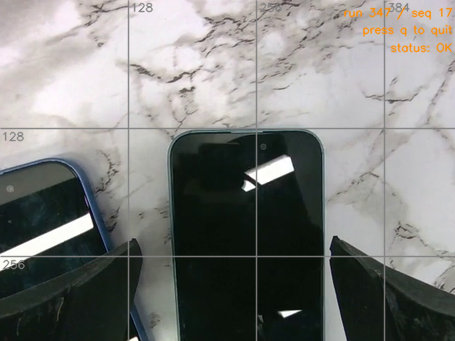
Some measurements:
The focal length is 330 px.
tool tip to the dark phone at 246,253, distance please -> The fingertips are 1.0 centimetres from the dark phone at 246,253.
